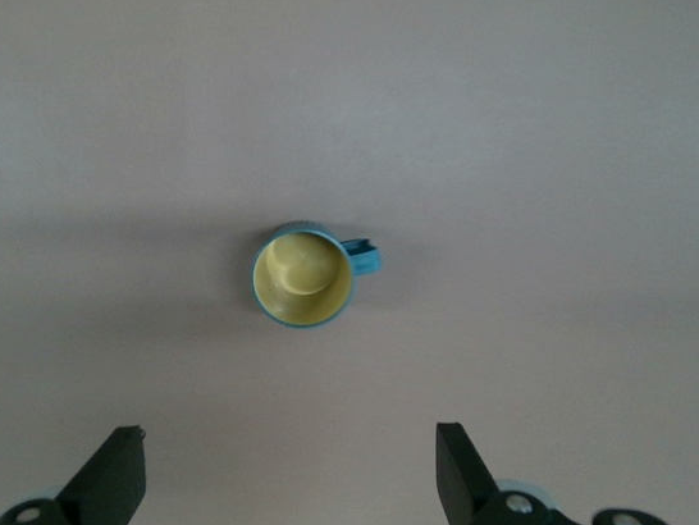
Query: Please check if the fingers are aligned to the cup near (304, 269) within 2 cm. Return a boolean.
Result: True
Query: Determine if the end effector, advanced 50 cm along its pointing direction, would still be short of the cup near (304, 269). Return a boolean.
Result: False
